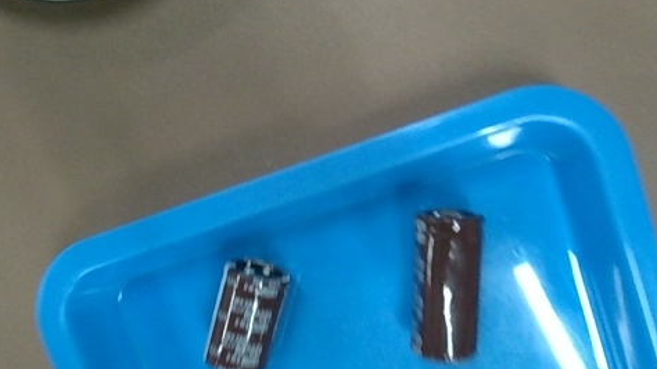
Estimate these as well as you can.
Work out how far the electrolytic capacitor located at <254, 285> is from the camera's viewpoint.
0.231 metres
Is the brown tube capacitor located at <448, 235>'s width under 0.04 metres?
yes
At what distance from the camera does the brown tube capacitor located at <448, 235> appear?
0.223 metres
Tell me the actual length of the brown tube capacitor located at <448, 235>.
0.065 metres
